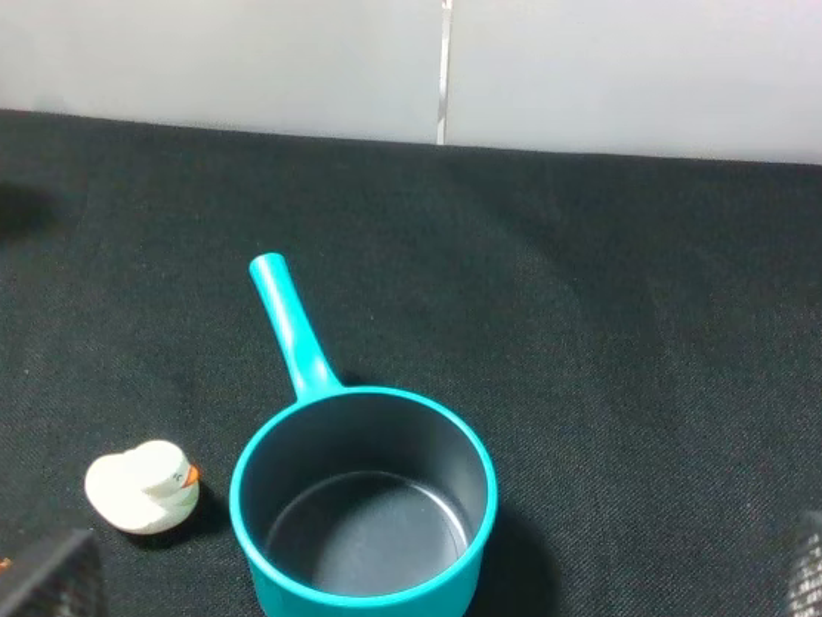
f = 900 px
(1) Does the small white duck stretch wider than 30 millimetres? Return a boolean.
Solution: True
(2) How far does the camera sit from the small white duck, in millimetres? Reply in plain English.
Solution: From the look of it, the small white duck is 408 millimetres from the camera.
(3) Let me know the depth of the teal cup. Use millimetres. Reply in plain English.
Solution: The teal cup lies at roughly 439 millimetres from the camera.
